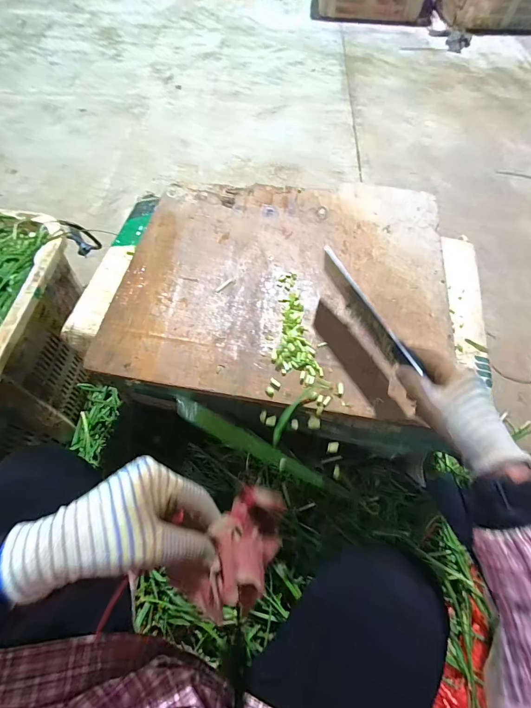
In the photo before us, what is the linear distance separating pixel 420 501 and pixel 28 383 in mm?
771

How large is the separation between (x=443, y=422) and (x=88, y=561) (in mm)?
326

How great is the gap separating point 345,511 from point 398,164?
138.8cm

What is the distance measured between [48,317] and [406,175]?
1.382 metres

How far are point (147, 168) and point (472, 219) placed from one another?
4.053 feet

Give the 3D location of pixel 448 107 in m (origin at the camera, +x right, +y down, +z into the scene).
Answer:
(0.864, -1.167, 1.598)

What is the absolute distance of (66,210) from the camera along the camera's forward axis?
3.971 ft

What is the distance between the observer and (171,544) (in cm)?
25.9

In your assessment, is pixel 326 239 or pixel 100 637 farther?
pixel 326 239

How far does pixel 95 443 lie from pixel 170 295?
0.464 m

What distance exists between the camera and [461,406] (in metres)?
0.334

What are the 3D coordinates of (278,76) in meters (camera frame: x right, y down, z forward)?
(0.066, -1.436, 1.747)

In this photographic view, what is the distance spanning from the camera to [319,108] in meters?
1.574

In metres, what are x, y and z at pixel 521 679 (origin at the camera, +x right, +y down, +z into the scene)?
(0.197, 0.249, 0.259)

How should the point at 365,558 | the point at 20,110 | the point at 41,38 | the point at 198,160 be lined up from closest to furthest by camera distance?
the point at 365,558
the point at 198,160
the point at 20,110
the point at 41,38

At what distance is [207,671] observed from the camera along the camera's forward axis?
403 mm

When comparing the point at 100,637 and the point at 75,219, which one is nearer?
the point at 100,637

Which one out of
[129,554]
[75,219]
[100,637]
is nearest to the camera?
[129,554]

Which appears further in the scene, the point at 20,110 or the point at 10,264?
the point at 20,110

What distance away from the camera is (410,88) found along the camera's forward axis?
173.0cm

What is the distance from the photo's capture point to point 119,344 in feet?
1.589

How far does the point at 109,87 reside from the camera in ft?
5.264

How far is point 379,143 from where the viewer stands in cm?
146.2
